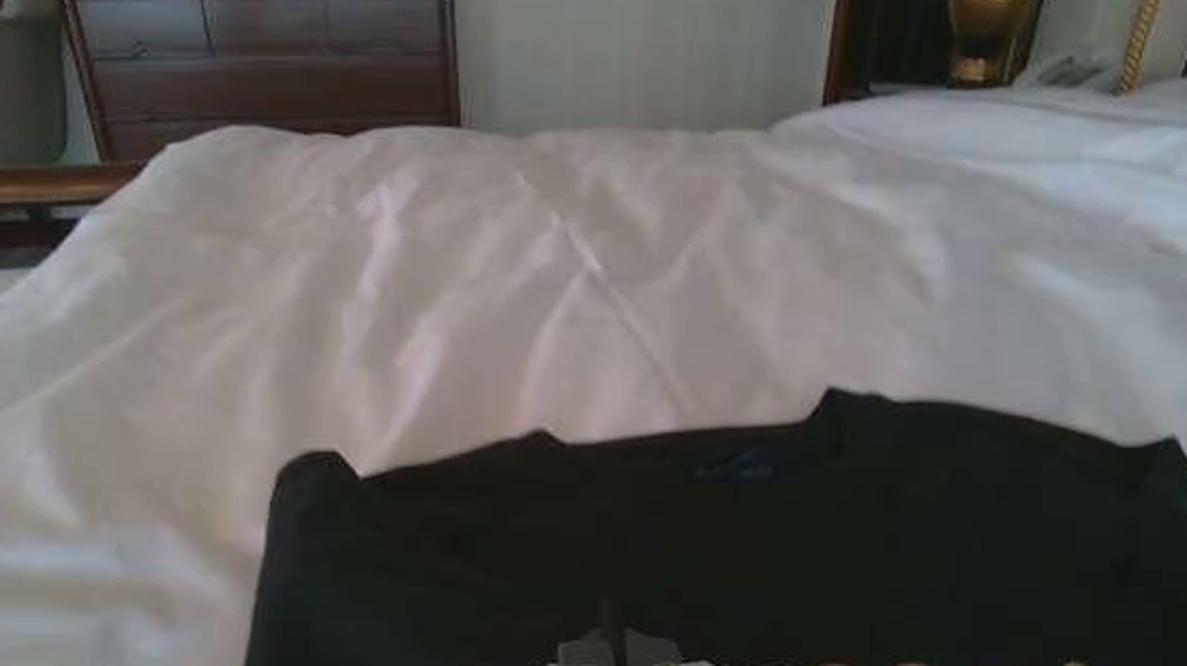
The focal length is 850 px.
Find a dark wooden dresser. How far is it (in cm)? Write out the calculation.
Location: (187, 54)
Edge pixels: (79, 69), (454, 51)
Span in pixels = √((454 − 79)² + (69 − 51)²) = 375 px
True span ≈ 113.6 cm
Distance from the camera = focal length × true span / span in pixels = 850 × 113.6 / 375 = 257.5 cm
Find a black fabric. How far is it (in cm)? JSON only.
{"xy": [877, 536], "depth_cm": 37.1}
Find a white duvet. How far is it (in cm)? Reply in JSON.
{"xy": [393, 298], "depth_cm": 65.3}
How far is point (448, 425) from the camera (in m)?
0.471
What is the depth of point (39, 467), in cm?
40.1
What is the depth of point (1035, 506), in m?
0.396
